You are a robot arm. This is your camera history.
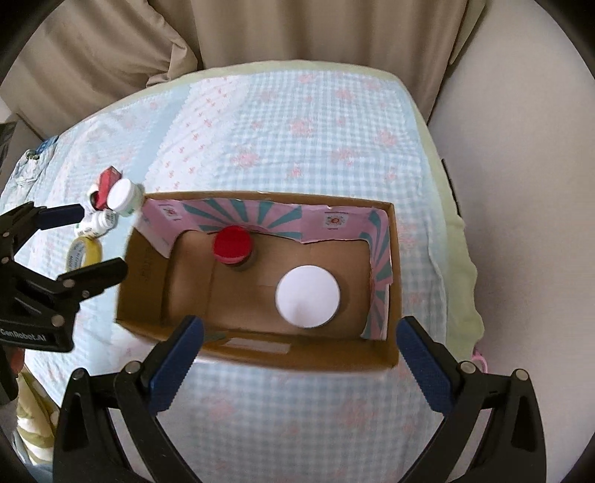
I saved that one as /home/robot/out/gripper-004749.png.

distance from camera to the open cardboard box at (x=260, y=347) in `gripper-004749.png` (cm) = 20
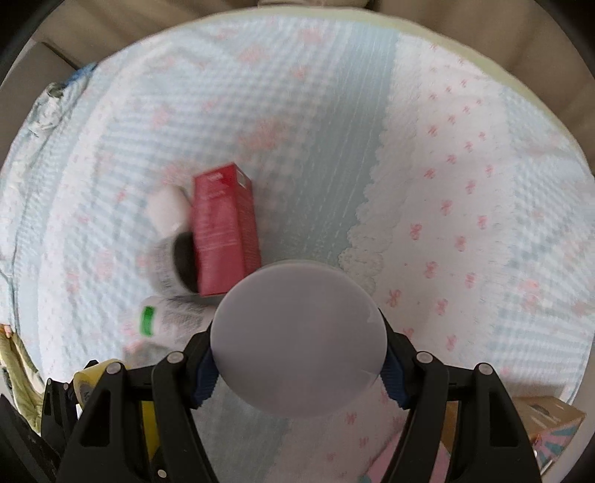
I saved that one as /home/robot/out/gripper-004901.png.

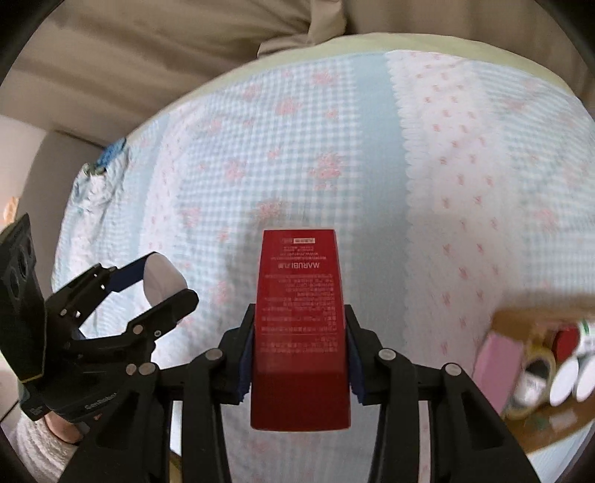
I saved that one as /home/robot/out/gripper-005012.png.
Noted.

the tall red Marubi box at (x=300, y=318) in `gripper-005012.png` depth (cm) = 10
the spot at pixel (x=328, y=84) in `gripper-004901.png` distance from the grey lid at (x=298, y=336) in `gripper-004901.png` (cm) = 25
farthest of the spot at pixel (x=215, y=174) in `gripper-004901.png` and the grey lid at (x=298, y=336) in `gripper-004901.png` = spot at pixel (x=215, y=174) in `gripper-004901.png`
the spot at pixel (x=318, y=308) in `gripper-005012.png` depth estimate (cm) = 10
